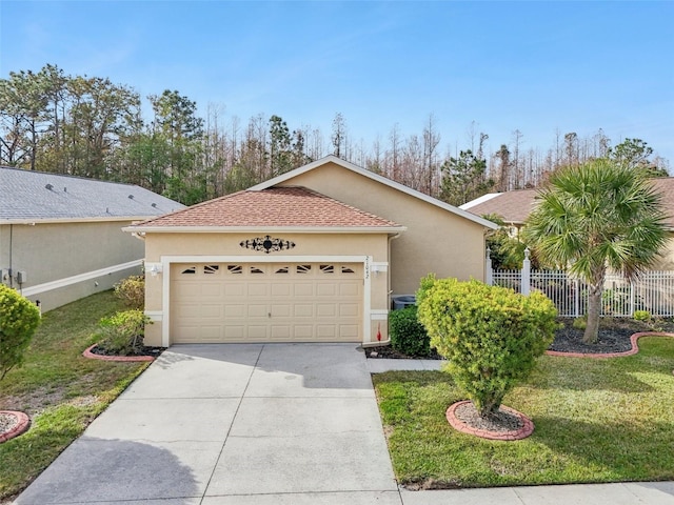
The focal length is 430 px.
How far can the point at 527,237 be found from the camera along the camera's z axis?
11906 millimetres

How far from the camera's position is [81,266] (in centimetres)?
1697

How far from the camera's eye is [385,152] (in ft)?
136

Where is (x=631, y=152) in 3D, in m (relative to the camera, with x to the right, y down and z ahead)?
(26.46, -9.04, 38.47)

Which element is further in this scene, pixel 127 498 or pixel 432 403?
pixel 432 403

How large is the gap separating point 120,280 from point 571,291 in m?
19.1

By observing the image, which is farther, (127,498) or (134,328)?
(134,328)

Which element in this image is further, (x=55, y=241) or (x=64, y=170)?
(x=64, y=170)

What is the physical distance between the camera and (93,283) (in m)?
17.8

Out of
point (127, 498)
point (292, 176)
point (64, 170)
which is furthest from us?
point (64, 170)

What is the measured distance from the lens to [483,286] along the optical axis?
7.02m

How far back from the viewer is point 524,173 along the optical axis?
4572 cm

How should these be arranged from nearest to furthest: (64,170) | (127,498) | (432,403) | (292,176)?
(127,498), (432,403), (292,176), (64,170)

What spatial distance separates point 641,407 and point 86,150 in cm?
4455

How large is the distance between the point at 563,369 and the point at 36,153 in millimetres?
45306

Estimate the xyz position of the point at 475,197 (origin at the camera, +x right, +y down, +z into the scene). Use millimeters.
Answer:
(12350, -4931, 38156)

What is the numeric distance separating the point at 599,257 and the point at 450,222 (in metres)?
4.24

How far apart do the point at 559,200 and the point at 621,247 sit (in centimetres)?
185

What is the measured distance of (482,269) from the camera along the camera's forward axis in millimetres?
13570

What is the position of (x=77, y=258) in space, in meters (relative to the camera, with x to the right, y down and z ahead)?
(-10.12, 0.23, 16.69)

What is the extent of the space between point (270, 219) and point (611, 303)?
11.5 m

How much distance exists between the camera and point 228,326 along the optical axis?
37.7 feet

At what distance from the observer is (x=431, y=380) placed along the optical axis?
866cm
